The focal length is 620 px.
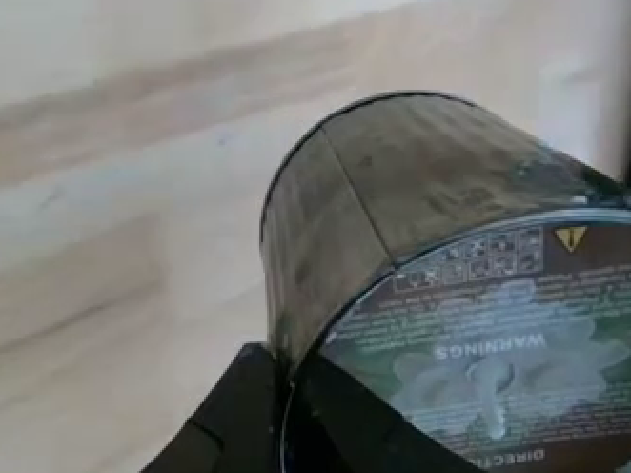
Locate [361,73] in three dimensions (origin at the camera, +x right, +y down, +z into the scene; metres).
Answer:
(0.018, -0.067, 0.264)

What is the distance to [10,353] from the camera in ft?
0.61

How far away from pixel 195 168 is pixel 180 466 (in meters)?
0.17

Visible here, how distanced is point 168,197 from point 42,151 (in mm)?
49

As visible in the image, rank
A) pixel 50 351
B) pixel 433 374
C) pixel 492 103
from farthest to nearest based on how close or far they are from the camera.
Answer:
pixel 492 103, pixel 50 351, pixel 433 374

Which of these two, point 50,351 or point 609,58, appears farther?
point 609,58

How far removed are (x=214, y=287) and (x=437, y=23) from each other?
0.510 ft

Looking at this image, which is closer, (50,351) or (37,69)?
(37,69)

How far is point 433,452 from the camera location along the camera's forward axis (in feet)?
0.22

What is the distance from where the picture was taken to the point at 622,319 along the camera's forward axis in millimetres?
123

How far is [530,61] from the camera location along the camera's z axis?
0.36 metres

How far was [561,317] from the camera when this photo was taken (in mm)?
123

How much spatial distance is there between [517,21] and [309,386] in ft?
0.98

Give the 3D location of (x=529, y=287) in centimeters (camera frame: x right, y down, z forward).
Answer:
(3.8, 0.9, 12.1)

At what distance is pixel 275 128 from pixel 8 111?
10.3 cm

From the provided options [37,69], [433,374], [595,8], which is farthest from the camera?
[595,8]

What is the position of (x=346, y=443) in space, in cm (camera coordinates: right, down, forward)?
(0.3, 2.3, 6.9)

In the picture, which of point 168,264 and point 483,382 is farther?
point 168,264

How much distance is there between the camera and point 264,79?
229 mm

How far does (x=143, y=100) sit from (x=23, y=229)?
5.7 cm

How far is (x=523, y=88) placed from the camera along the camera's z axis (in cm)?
35.8

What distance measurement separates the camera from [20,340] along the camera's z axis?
187 mm

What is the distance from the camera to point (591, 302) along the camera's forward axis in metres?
0.12
